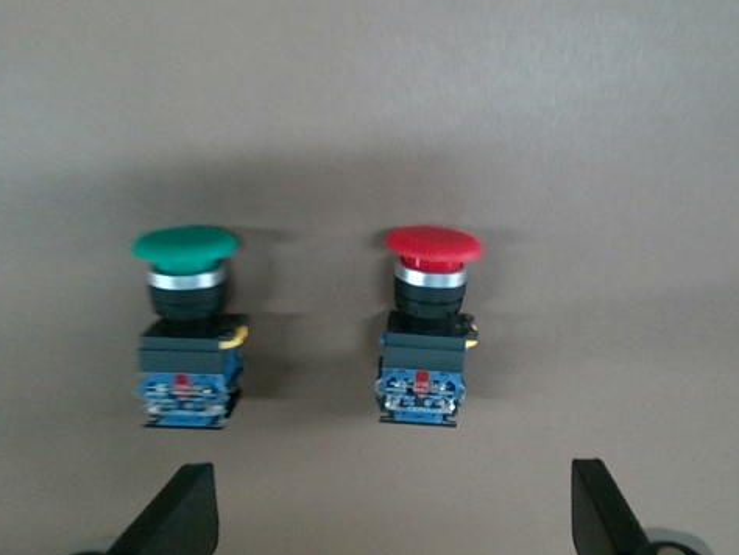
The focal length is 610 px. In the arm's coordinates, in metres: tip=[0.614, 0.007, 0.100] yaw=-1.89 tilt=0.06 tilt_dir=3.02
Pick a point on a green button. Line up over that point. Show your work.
Green button: pixel (186, 250)
Where the gripper would land: (402, 363)
Error right in the image ≈ -0.082 m
Error up in the image ≈ 0.048 m
Image right, in the arm's axes = (cos(yaw), sin(yaw)) = (cos(-1.89), sin(-1.89)) = (-0.314, -0.949)
Image up, in the arm's axes = (-sin(yaw), cos(yaw)) = (0.949, -0.314)
Move = error right · image right + error up · image up = -0.082 · (-0.314, -0.949) + 0.048 · (0.949, -0.314) = (0.071, 0.063) m
New position = tip + move = (0.614, 0.007) + (0.071, 0.063) = (0.685, 0.070) m
Distance to move = √(0.071² + 0.063²) = 0.095 m
Already lined up (within 0.02 m)? 0.095 ≥ 0.02, so no
